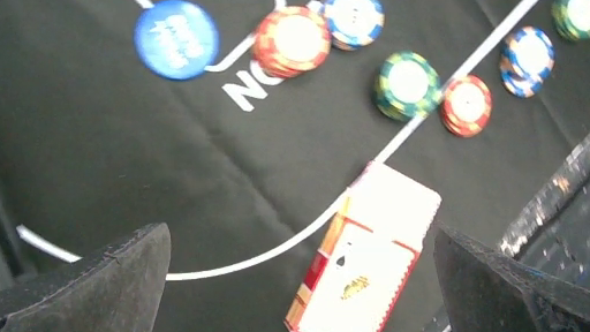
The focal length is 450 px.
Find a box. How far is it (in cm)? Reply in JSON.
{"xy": [370, 248], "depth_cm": 32.3}
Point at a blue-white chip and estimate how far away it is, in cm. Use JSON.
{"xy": [175, 35], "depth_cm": 28.1}
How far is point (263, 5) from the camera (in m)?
0.298
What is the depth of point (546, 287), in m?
0.094
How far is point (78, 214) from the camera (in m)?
0.282
